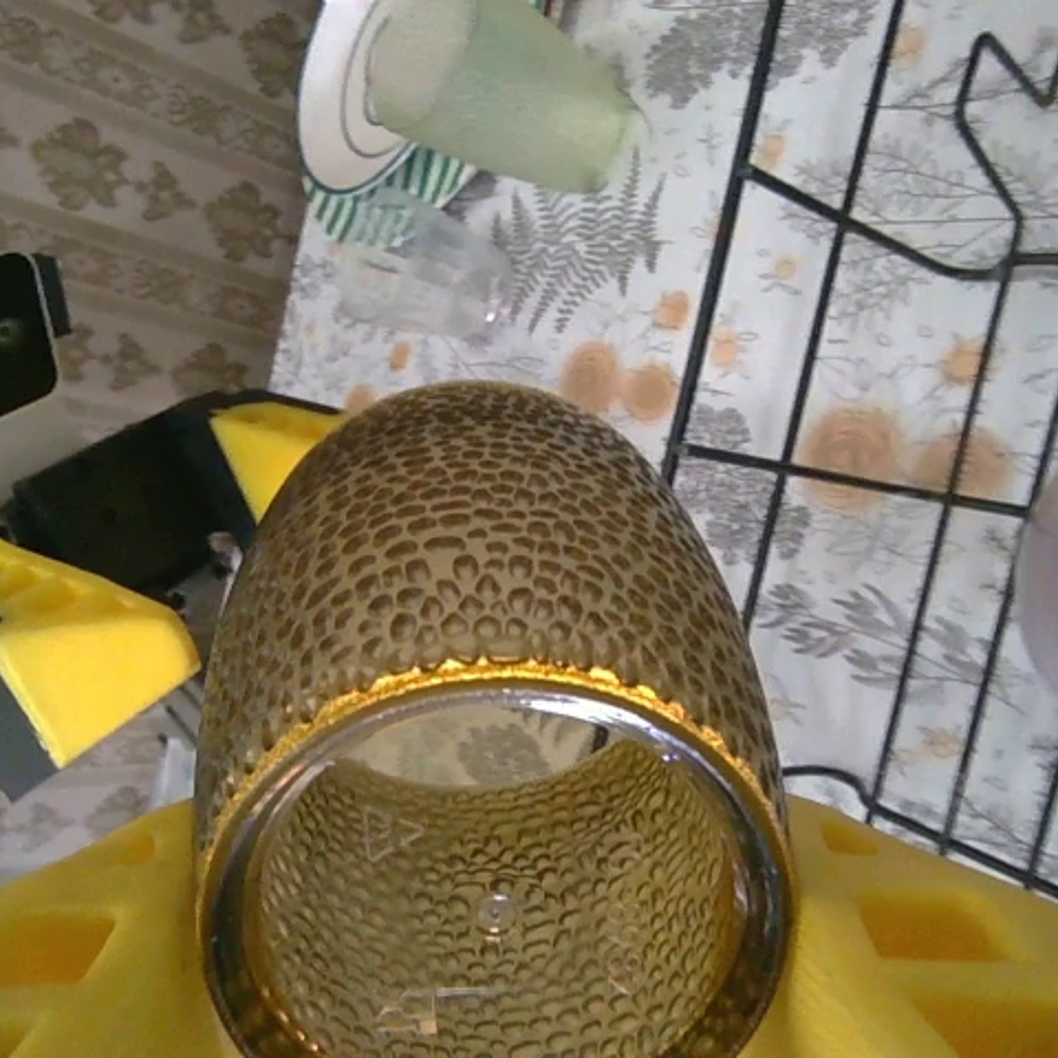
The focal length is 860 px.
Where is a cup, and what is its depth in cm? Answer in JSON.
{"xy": [479, 82], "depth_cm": 37.3}
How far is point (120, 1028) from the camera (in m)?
0.063
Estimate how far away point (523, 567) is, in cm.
7.3
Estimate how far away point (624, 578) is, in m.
0.075
